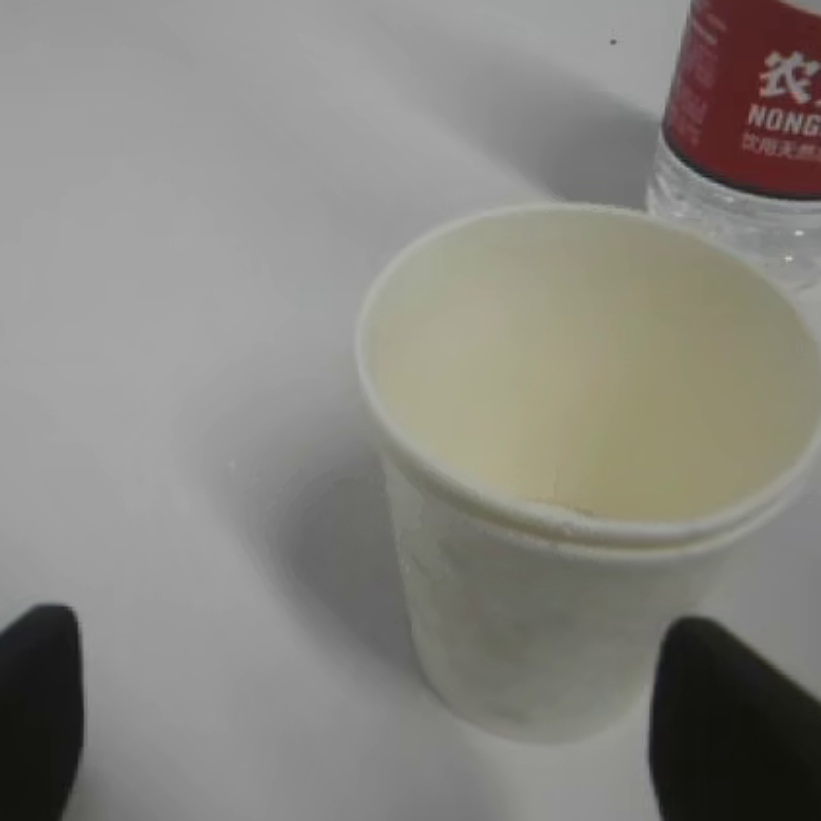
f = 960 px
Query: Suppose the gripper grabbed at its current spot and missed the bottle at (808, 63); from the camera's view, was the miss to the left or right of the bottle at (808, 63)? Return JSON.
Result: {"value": "left"}
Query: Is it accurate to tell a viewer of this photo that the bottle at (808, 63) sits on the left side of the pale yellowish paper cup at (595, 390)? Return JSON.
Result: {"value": "no"}
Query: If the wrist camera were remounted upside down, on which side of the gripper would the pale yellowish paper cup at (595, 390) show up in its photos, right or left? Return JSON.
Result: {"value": "left"}
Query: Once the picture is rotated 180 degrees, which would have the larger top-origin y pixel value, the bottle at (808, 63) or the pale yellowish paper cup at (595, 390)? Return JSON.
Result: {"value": "the bottle"}
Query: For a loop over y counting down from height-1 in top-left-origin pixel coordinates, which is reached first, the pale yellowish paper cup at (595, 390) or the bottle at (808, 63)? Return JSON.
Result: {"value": "the pale yellowish paper cup"}
